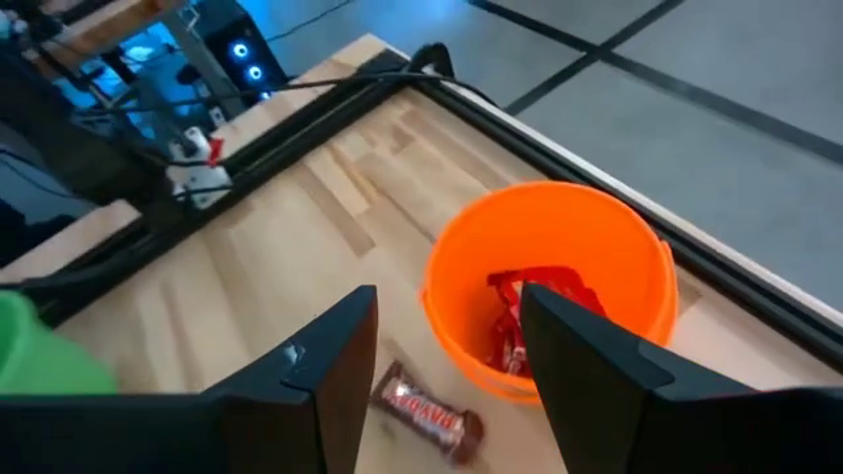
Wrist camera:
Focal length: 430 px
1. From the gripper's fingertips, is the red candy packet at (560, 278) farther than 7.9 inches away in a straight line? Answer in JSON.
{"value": true}
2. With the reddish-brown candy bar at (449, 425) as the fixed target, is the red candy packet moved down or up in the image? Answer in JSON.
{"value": "down"}
